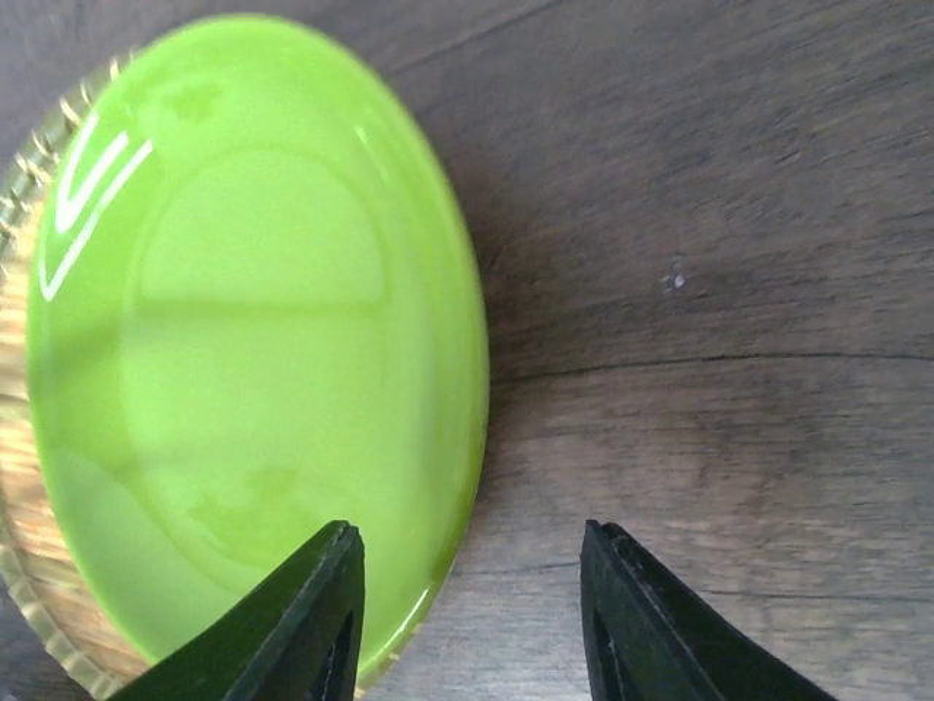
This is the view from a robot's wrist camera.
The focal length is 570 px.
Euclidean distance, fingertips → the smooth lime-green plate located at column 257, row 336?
~3.4 inches.
